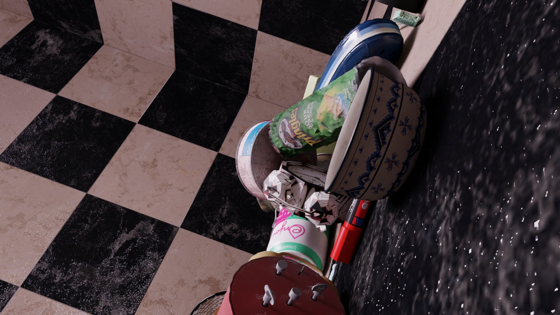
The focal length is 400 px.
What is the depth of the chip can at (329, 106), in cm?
50.9
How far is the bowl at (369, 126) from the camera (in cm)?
35.1
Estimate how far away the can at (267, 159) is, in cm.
63.6
